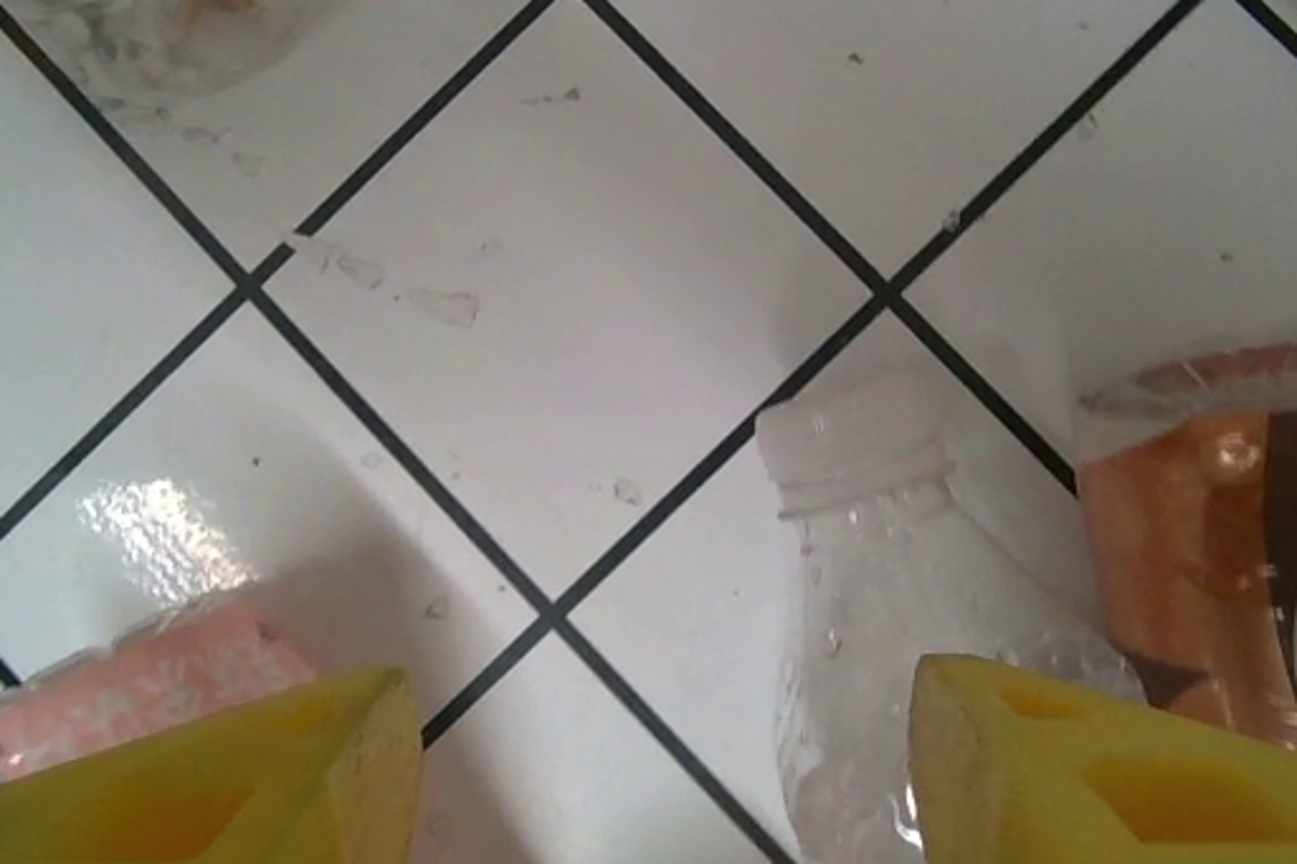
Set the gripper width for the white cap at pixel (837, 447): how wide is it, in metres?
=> about 0.022 metres
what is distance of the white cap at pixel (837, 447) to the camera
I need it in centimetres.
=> about 21.3 centimetres
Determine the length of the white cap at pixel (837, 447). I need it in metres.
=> about 0.038 metres
